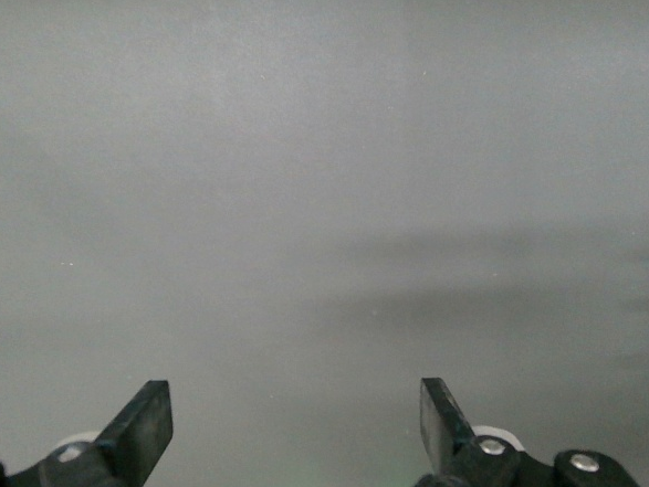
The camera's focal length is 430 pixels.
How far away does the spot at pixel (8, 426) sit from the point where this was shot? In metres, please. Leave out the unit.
0.593
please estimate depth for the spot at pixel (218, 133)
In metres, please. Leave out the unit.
0.498
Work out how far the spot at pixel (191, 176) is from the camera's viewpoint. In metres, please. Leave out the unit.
0.510
